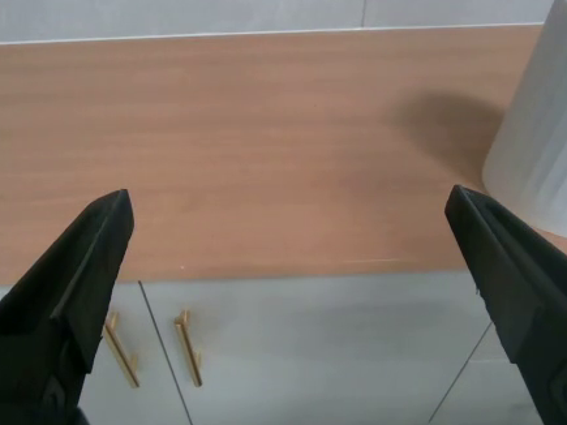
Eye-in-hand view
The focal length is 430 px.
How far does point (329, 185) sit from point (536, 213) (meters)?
About 0.21 m apart.
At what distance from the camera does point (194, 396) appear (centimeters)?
Around 63 cm.
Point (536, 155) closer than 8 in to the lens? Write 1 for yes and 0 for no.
0
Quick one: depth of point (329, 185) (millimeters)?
It's roughly 487 mm from the lens.
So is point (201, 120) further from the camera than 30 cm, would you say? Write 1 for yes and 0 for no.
1
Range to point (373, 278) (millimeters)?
It's 412 mm away.
